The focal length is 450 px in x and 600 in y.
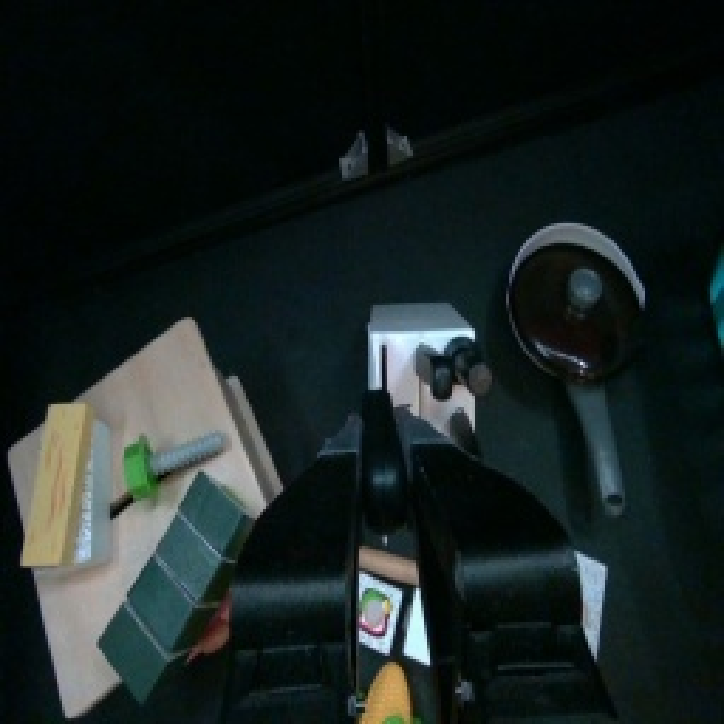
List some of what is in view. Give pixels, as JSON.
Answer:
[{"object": "knife block", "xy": [419, 374]}]

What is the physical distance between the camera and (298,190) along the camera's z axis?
503 millimetres
